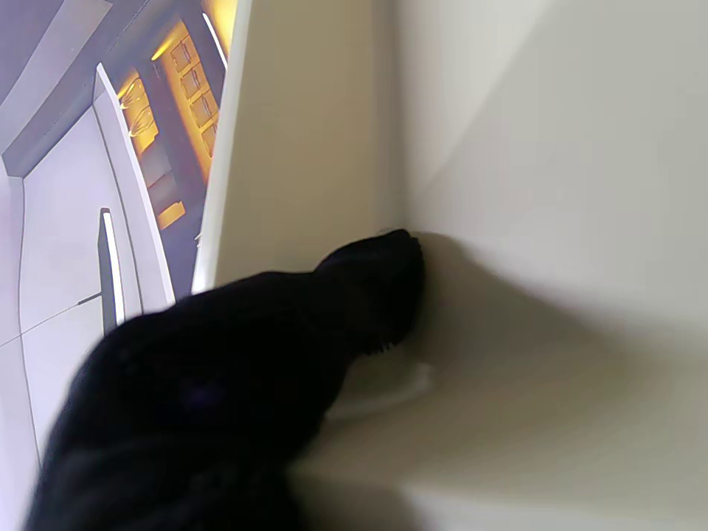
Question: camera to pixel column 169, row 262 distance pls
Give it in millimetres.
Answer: 561 mm from the camera.

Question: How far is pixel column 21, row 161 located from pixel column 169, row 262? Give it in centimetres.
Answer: Straight line: 46.8 cm.

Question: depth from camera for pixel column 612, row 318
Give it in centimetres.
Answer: Roughly 10.2 cm from the viewpoint.

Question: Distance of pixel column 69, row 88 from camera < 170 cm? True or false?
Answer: true

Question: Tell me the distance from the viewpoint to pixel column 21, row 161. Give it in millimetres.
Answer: It's roughly 740 mm from the lens.

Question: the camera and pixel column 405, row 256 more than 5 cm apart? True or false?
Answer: true

